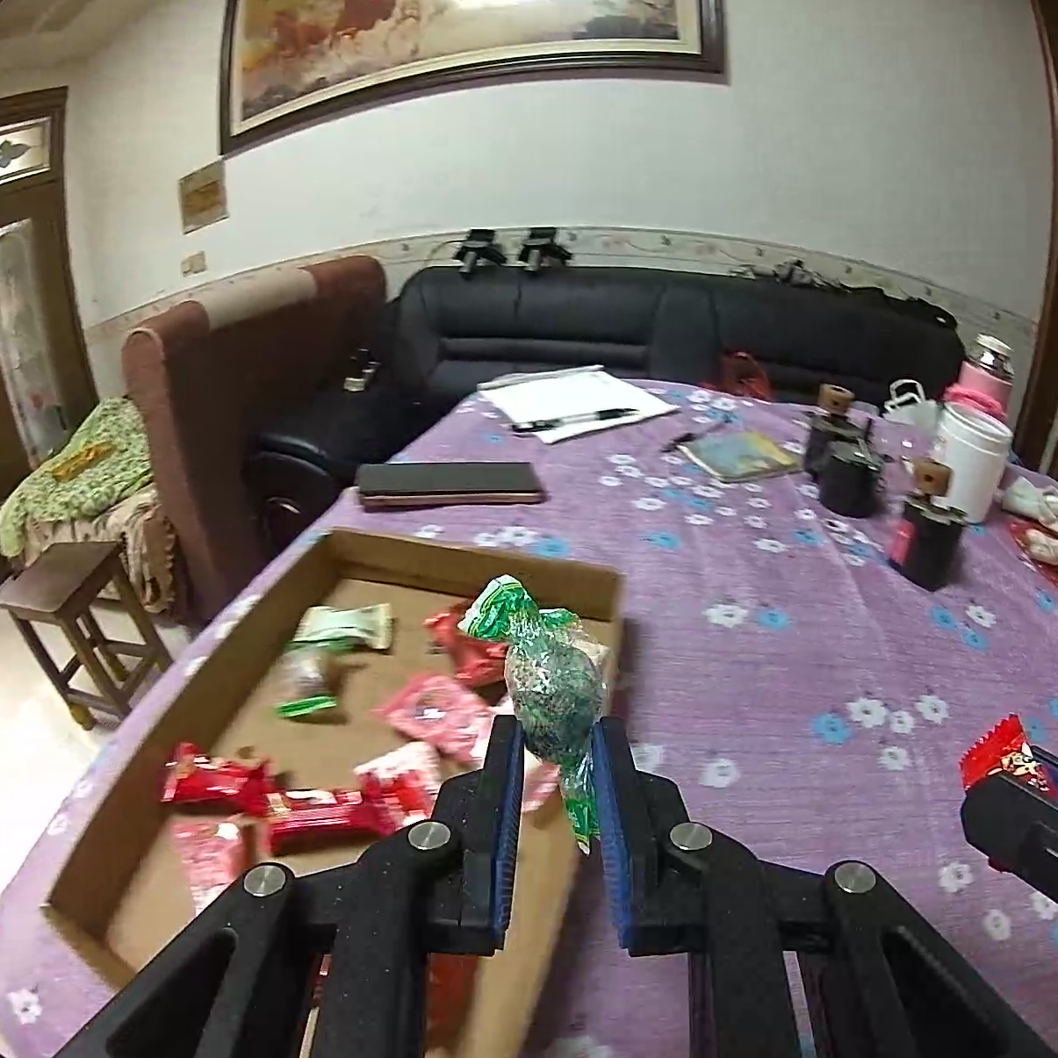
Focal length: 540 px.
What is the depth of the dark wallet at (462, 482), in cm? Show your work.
Real size ≈ 15.9 cm
Opposite edges: (356, 487), (540, 480)
Apparent size = sqrt((540 - 356)^2 + (487 - 480)^2) = 184 px
Distance from the camera = focal length * real size / apparent size = 540 * 15.9 / 184 = 46.7 cm
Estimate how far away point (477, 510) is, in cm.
43.3
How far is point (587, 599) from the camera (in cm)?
32.6
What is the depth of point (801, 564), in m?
0.379
